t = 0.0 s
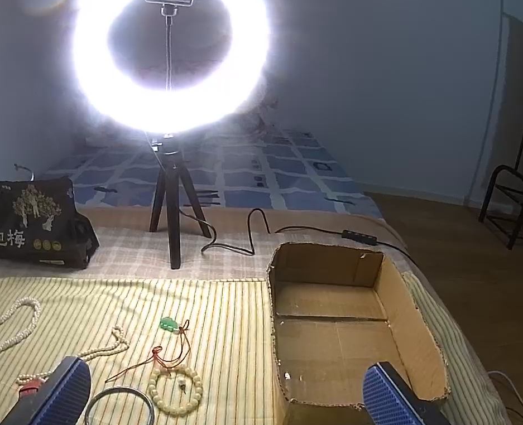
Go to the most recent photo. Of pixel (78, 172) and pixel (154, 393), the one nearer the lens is pixel (154, 393).
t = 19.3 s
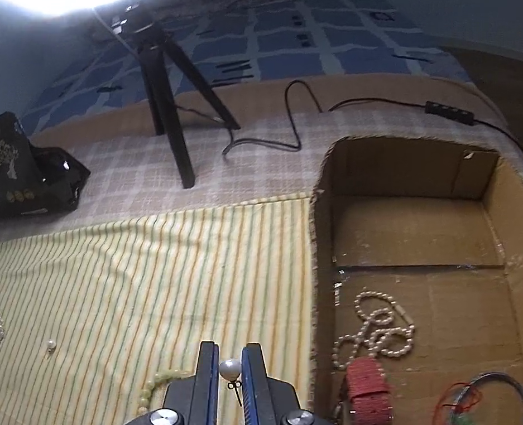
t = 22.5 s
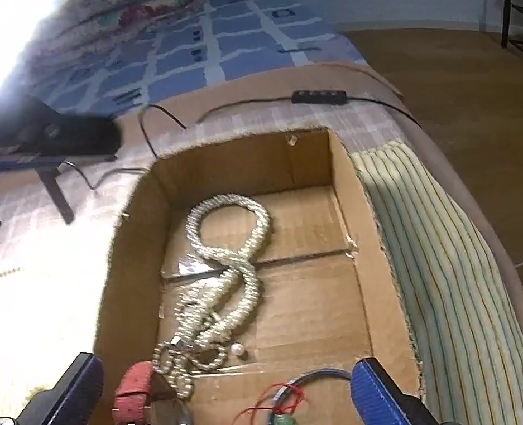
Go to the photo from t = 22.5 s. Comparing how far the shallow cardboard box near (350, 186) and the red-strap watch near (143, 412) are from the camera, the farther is the shallow cardboard box.
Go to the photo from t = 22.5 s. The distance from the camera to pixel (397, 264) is 243 millimeters.
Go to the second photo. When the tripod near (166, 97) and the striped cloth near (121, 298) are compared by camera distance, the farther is the tripod.
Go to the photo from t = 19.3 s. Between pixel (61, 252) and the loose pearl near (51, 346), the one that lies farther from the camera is pixel (61, 252).
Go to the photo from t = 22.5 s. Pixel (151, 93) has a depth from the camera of 586 millimeters.
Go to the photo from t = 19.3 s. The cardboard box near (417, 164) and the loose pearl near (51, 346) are 362 millimeters apart.
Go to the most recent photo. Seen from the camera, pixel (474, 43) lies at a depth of 1308 millimeters.
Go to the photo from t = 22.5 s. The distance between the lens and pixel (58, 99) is 732 millimeters.
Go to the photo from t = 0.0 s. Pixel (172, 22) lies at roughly 414 millimeters from the camera.
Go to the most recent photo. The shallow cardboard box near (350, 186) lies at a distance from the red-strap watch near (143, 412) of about 201 millimeters.
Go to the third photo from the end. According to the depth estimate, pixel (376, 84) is 1694 millimeters from the camera.
